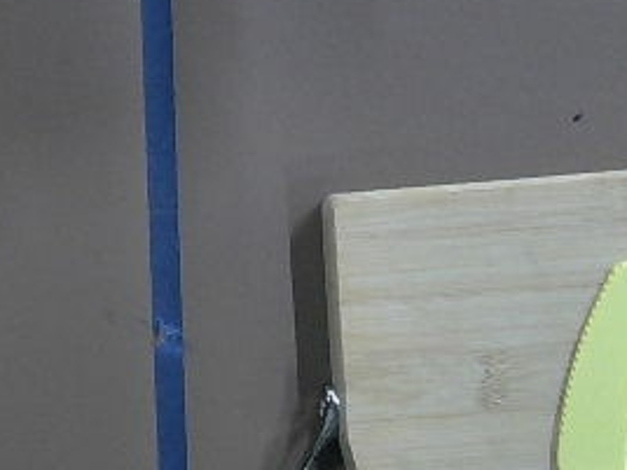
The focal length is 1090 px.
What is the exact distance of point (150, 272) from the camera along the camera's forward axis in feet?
1.168

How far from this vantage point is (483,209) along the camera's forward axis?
0.359 meters

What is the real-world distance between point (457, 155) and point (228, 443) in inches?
4.79

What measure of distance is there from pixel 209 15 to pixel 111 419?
5.39 inches

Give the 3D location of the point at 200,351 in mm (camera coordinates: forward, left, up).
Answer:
(358, 37, -39)

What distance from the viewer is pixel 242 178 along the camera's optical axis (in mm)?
360

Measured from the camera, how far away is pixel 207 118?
359mm

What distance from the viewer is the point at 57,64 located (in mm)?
351

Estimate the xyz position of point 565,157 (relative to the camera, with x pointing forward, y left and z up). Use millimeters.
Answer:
(376, -82, 25)

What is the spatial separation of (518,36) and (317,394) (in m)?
0.134

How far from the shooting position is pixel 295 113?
1.190 ft

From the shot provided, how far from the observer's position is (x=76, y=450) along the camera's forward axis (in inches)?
13.87

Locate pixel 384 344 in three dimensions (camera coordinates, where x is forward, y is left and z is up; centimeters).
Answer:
(35.5, -2.3, -3.6)

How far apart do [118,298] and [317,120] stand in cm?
8.8

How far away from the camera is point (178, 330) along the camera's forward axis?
1.172ft

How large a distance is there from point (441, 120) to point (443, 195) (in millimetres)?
28

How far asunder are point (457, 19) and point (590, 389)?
0.128 metres

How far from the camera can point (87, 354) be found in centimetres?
35.3
